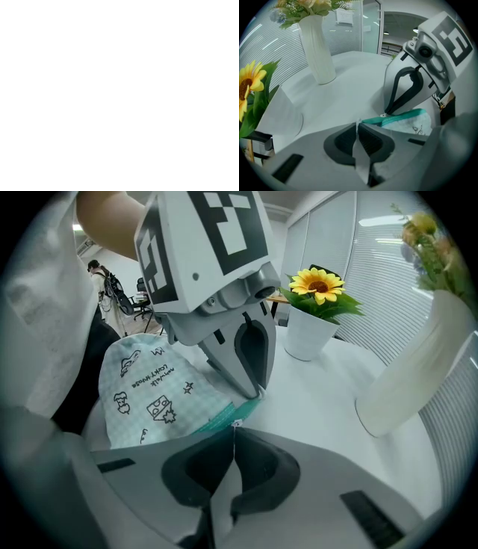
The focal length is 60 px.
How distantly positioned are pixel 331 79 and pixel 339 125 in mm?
177

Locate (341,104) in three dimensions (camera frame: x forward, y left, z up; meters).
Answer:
(0.142, 0.043, -0.023)

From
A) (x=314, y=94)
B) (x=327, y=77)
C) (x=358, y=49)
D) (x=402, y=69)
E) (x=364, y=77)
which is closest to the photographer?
(x=402, y=69)

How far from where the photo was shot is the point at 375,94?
160mm

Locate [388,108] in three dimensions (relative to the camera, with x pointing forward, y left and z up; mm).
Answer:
(95, -56, -24)

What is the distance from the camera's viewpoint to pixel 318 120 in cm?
11.2

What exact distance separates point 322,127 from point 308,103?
99mm

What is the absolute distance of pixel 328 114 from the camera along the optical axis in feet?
0.40

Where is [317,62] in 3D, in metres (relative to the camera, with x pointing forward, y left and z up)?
(0.141, 0.129, 0.106)

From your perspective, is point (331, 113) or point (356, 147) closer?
point (356, 147)

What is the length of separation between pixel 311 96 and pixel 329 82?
88 mm

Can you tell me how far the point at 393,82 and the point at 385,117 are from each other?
6.7 centimetres

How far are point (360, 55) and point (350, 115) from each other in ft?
1.99

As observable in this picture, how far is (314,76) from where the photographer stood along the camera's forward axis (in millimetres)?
178

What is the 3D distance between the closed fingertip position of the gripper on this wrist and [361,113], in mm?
20

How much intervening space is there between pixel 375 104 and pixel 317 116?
5.93 inches

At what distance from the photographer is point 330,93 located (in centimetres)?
16.9

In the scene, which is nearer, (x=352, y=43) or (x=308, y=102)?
(x=308, y=102)

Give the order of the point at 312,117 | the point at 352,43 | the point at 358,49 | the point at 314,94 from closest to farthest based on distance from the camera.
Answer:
the point at 312,117, the point at 314,94, the point at 352,43, the point at 358,49

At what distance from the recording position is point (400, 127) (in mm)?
96

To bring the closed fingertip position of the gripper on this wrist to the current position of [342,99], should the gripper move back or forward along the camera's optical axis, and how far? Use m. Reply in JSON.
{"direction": "forward", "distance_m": 0.042}

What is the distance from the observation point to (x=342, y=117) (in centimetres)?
12.0

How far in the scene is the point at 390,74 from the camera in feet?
0.26

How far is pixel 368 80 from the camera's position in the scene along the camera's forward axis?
208 millimetres

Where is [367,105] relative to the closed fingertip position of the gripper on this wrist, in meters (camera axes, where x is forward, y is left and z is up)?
(0.027, -0.017, 0.028)

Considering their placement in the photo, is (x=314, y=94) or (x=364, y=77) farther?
(x=364, y=77)

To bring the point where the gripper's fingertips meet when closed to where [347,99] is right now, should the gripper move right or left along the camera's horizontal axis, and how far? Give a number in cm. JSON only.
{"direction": "left", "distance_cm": 3.6}
